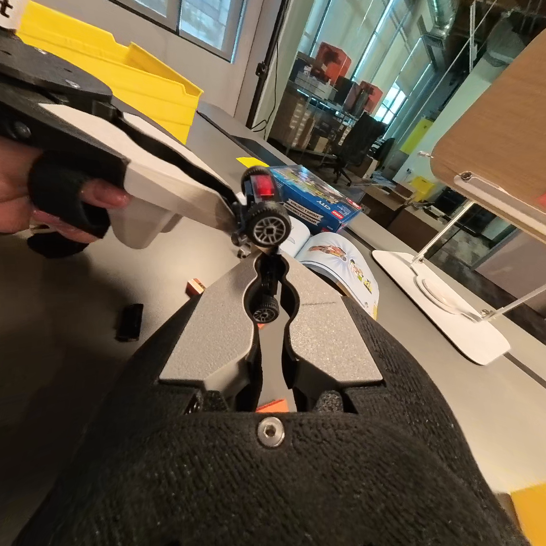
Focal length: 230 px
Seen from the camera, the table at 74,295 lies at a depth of 0.161 m.
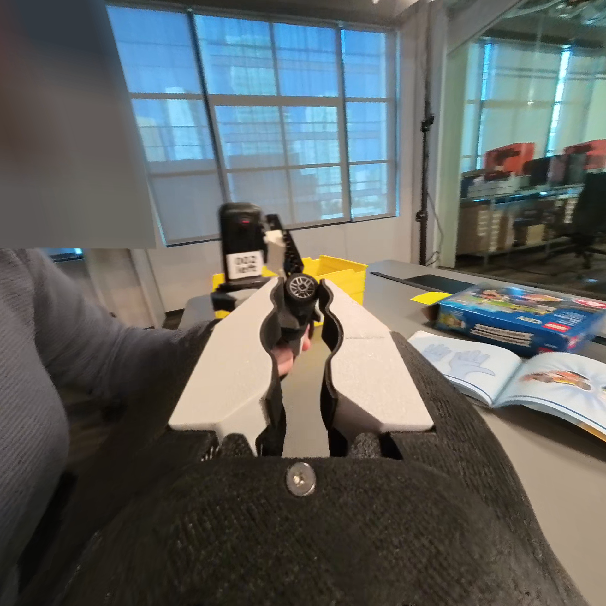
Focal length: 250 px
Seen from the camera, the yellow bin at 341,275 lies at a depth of 0.471 m.
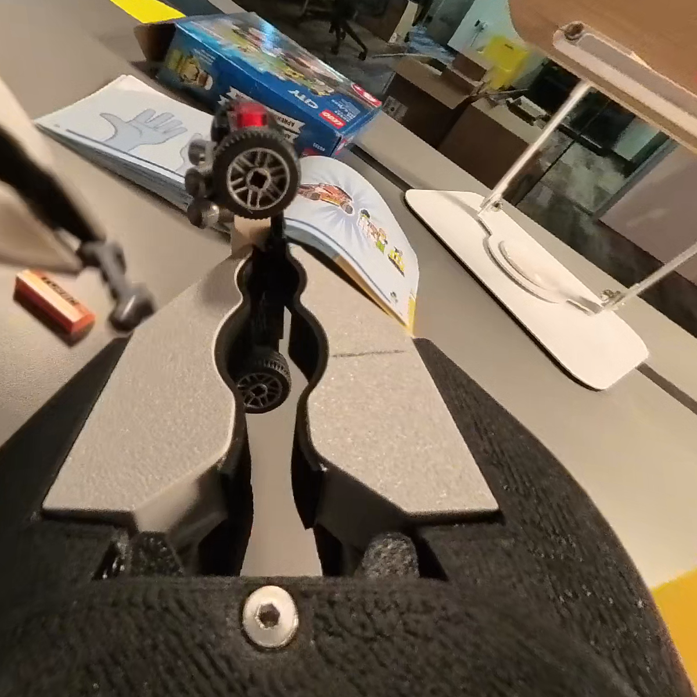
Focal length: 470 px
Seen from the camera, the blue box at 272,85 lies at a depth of 0.331 m.
